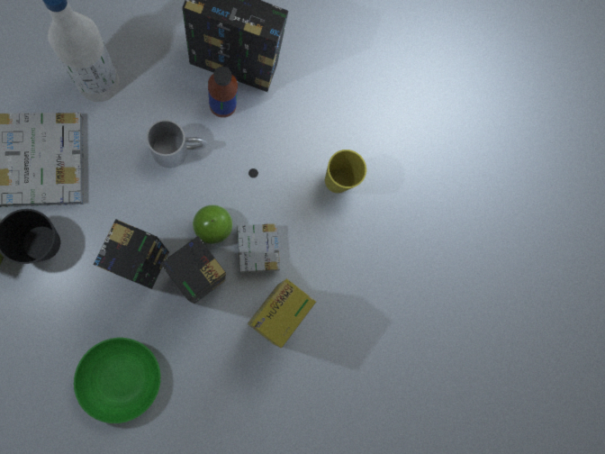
**How far is the bowl located at 117,380 from me, looking through this camera?**
Estimated at 1023 millimeters.

**i need the depth for the bottle located at 82,51**
That's 911 millimeters.

**Tell me the distance between the camera and the cup located at 27,237.**
1040 millimeters, roughly.

